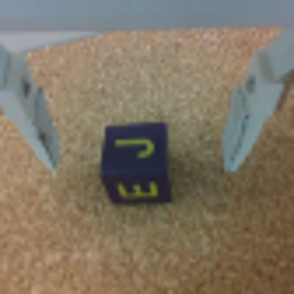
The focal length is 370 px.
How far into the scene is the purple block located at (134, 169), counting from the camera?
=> About 0.190 m
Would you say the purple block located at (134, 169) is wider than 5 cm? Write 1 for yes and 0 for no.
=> 0
